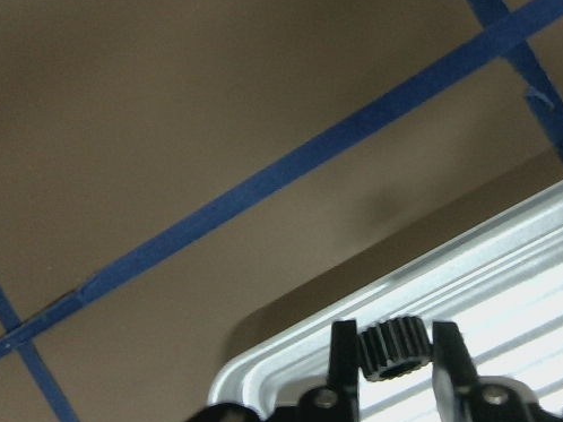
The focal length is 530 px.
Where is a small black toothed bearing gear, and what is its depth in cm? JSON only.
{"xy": [395, 349], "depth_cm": 14.1}
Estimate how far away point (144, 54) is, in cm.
20.5
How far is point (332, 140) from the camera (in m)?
0.19
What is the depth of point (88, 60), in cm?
21.0
